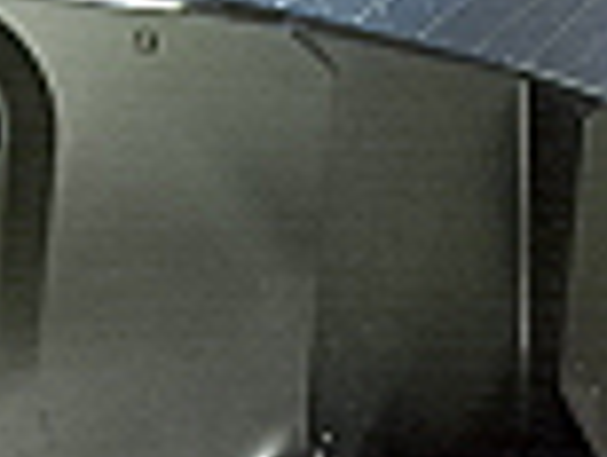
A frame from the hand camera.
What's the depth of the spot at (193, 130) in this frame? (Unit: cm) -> It's roughly 30.7 cm from the lens.
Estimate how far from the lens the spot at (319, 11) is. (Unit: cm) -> 62.2 cm or so.
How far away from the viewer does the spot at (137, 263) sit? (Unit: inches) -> Its depth is about 11.8 in.
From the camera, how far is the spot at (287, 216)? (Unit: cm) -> 33.3 cm or so.
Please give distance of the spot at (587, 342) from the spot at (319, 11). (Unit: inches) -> Just about 14.3 in.
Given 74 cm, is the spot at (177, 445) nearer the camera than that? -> Yes
